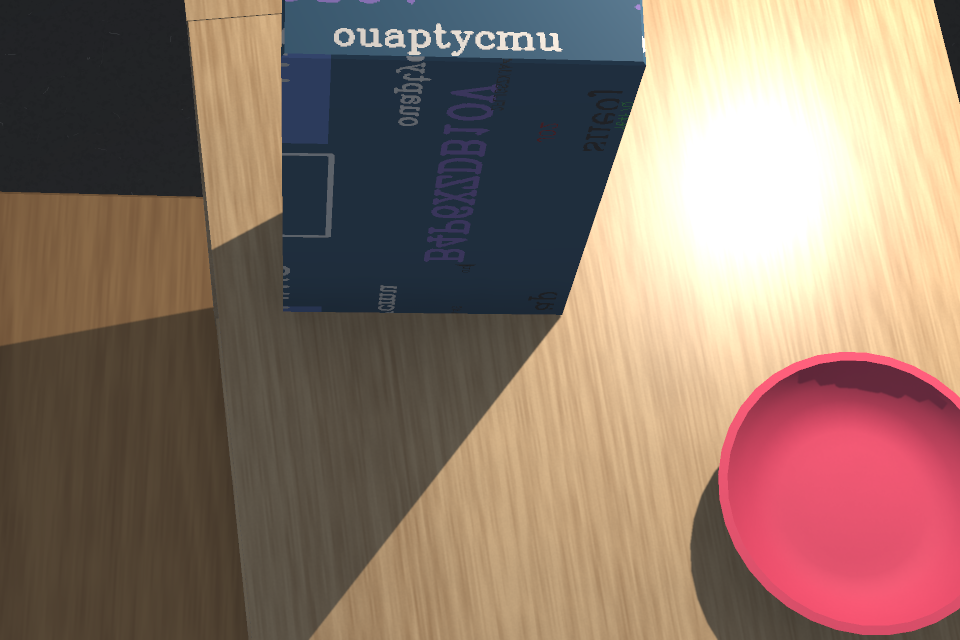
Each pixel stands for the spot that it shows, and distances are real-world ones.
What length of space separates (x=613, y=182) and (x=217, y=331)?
32.5cm

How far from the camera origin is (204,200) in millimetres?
852

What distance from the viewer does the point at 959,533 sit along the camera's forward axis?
659 mm

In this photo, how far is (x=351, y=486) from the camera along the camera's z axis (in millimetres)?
656

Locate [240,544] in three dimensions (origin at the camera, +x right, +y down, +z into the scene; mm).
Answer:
(-111, 104, 938)

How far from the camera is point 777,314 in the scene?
0.692 meters

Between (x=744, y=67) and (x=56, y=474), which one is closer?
(x=744, y=67)

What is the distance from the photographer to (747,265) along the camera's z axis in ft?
2.288

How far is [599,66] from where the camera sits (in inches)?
20.57

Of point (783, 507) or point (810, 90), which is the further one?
point (810, 90)

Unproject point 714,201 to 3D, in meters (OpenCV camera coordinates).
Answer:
(0.082, -0.041, 0.705)

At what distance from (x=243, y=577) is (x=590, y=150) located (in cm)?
42.4

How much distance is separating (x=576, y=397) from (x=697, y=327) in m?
0.049

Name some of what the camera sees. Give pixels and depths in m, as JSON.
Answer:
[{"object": "bowl", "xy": [849, 492], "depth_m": 0.666}]

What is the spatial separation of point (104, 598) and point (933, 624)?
424 millimetres

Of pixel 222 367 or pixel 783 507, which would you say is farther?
pixel 222 367

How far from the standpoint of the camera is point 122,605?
3.061 ft

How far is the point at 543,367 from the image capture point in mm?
677
